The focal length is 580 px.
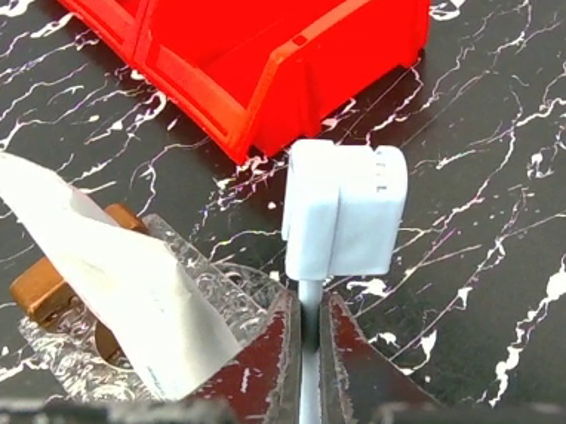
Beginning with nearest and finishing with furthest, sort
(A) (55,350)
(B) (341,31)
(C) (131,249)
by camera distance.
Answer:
1. (C) (131,249)
2. (A) (55,350)
3. (B) (341,31)

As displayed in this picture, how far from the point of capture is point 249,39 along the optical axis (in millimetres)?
438

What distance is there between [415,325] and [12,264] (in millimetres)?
239

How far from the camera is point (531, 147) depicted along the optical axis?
34.9 centimetres

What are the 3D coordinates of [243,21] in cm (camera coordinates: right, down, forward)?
(-2.8, -13.7, 42.6)

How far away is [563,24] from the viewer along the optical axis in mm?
409

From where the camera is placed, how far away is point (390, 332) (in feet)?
0.965

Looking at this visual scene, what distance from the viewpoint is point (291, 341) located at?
115mm

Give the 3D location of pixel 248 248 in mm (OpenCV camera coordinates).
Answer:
(-20, 21, 337)

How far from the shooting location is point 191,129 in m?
0.399

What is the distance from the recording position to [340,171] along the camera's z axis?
4.14 inches

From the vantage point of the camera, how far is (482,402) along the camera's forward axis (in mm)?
266

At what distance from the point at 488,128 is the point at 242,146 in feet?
0.513

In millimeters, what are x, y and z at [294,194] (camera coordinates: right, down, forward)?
(2, -3, 108)

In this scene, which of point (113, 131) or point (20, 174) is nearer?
point (20, 174)

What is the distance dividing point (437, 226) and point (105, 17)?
275 mm

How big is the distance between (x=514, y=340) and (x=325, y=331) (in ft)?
0.648

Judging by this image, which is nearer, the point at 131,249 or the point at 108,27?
the point at 131,249

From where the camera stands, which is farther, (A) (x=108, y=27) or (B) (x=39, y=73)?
(B) (x=39, y=73)

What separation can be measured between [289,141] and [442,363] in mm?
170

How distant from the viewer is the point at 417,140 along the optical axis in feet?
1.199

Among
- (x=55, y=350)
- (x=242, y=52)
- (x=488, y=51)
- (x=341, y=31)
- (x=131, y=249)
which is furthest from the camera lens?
(x=242, y=52)

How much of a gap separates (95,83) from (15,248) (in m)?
0.143
